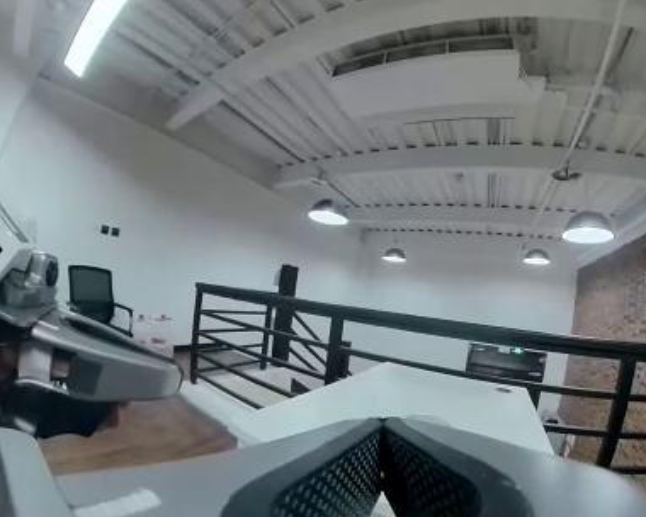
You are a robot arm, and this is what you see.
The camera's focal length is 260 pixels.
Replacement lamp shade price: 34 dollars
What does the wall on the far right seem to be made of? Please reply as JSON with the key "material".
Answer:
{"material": "brick"}
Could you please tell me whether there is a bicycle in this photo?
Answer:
No, there isn't.
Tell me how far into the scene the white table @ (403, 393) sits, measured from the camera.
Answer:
67 centimeters
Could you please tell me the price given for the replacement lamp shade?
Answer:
34 dollars
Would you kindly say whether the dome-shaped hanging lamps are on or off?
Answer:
They are on.
